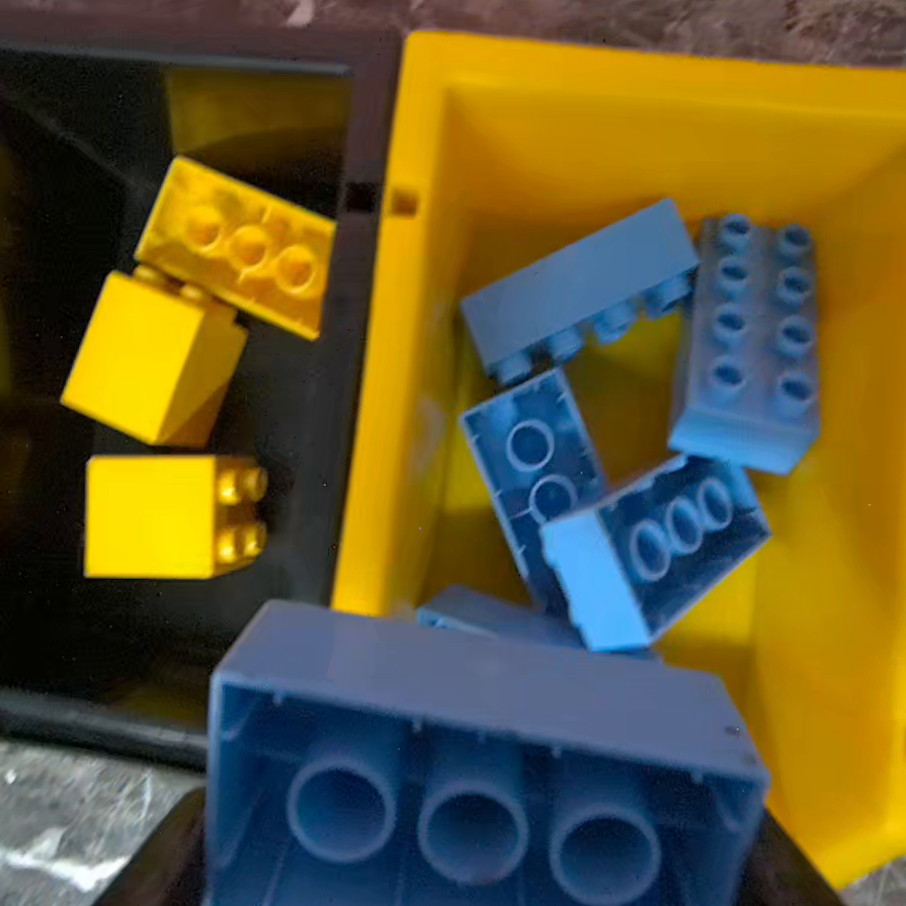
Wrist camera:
To slide the yellow brick located at (171, 508) toward the centre of the photo, which side of it should I push, left or right?
Answer:
left
Suppose the blue brick located at (616, 276) gets towed away from the yellow brick located at (171, 508). Which side of the blue brick located at (616, 276) is at the back, right or left?
Answer:
left
If the blue brick located at (616, 276) were nudged toward the picture's centre line, which way would it travel, left or right?
Answer:
left
